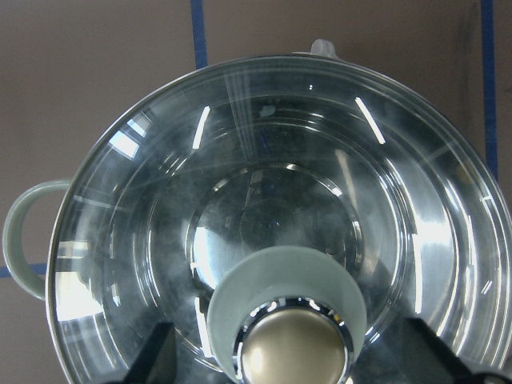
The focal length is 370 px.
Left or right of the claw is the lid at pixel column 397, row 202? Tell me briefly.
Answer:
Should be right.
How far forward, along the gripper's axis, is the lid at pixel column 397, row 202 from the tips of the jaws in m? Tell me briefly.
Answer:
Estimated 0.088 metres.
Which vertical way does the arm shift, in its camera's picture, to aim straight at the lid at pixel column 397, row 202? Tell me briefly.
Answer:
Up, as the camera sees it.
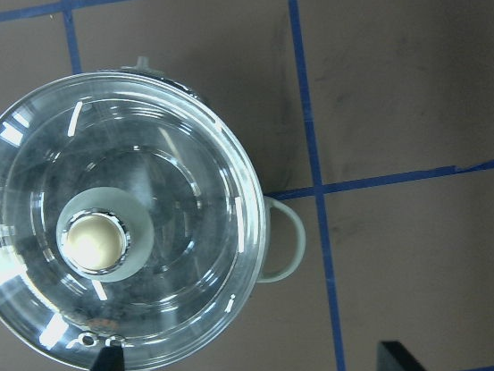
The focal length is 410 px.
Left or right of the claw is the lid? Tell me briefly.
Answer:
Should be left.
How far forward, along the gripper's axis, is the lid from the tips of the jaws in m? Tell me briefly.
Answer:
Estimated 0.112 metres.
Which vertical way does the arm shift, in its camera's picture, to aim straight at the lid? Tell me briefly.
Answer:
Up, as the camera sees it.
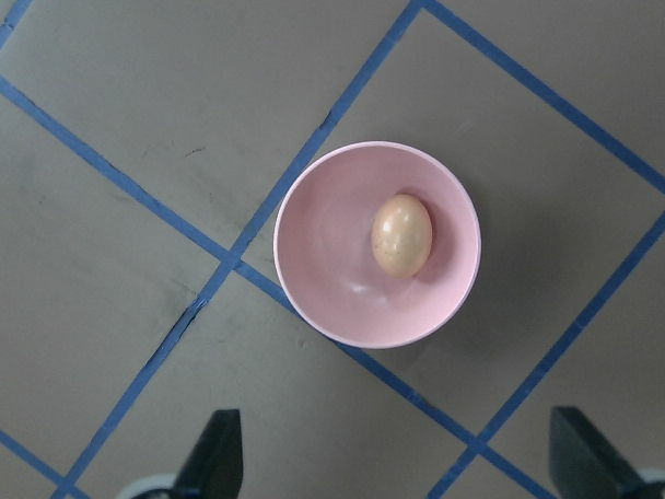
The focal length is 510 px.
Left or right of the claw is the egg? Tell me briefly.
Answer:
Should be right.
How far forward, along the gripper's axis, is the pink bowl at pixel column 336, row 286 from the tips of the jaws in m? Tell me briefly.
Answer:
Estimated 0.214 metres.
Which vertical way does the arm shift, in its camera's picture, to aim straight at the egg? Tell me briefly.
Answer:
Up, as the camera sees it.
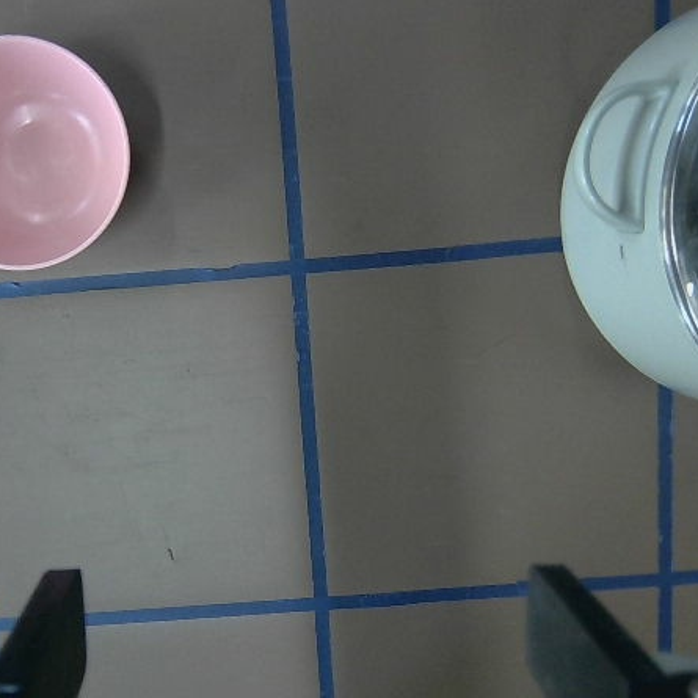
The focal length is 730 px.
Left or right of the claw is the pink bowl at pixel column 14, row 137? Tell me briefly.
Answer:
Should be left.
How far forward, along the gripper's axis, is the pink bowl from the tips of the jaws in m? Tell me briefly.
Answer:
Estimated 0.326 metres.
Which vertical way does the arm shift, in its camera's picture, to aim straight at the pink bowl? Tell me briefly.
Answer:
Up, as the camera sees it.
